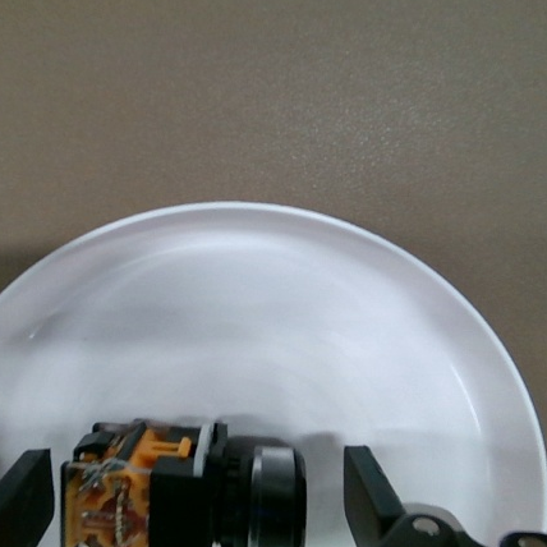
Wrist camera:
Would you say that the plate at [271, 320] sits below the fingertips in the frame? No.
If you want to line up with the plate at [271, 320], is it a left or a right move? Right.
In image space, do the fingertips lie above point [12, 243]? No.
